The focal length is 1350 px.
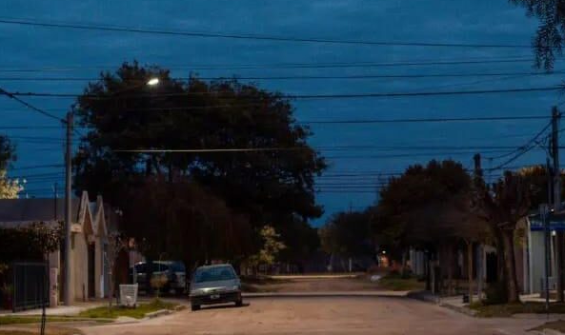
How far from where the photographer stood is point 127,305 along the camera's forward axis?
47203mm

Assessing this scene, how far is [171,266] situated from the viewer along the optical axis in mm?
69175

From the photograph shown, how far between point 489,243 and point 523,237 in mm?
3779

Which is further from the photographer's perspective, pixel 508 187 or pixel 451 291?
pixel 451 291

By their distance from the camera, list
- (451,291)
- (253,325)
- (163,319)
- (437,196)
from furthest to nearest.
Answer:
(437,196) → (451,291) → (163,319) → (253,325)

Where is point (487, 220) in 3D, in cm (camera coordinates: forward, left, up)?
(4313, -656, -170)

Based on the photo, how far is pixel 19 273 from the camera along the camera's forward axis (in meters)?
43.4

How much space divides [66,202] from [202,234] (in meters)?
19.7

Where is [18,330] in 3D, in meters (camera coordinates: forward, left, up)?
(30.46, 5.89, -3.65)

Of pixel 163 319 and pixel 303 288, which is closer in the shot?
pixel 163 319

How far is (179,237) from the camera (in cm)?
6360

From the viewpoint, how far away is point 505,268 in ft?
140

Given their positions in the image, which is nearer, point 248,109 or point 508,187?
point 508,187

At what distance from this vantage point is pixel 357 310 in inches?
1727

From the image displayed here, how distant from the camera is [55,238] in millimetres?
48308

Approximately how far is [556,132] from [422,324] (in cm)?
1559

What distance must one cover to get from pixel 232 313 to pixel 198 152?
33972mm

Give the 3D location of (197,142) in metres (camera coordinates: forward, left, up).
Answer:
(78.64, 4.92, 1.47)

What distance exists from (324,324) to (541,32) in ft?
68.4

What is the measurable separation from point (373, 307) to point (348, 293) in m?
19.8

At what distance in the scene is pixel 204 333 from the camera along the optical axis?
31.8 m

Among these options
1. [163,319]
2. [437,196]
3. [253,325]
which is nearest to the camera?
[253,325]

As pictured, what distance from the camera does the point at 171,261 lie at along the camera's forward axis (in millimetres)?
69357
